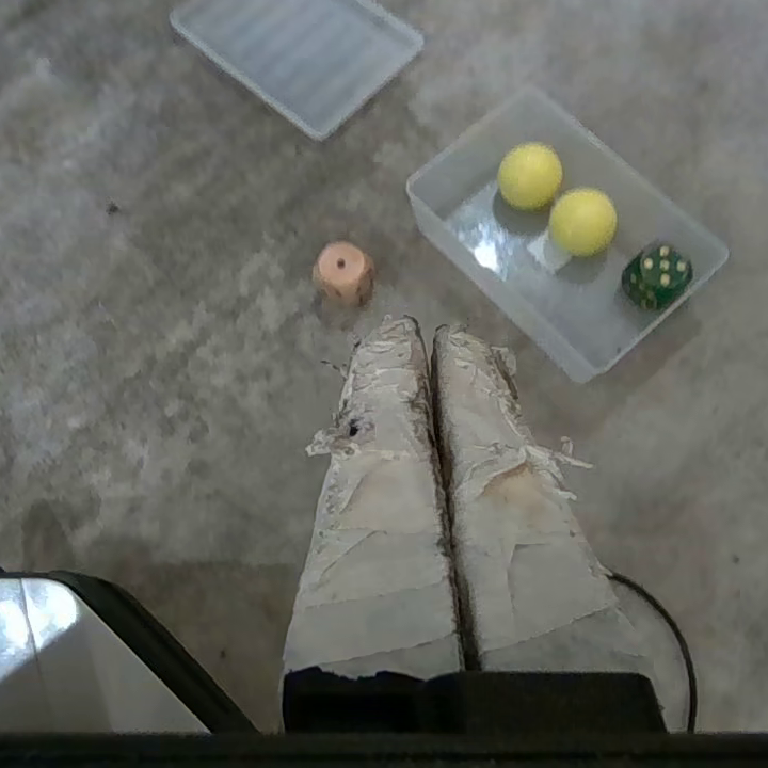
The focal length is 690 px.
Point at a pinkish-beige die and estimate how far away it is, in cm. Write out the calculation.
Position in the image: (344, 272)
Edge pixels: (316, 258), (372, 286)
Size in the image = √((372 − 316)² + (286 − 258)²) = 63 px
True size ≈ 6.3 cm
Distance = focal length × true size ÷ size in the image = 690 × 6.3 ÷ 63 = 69.0 cm
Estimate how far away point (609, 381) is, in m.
0.690
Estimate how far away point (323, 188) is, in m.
0.777
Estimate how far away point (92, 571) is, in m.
0.676
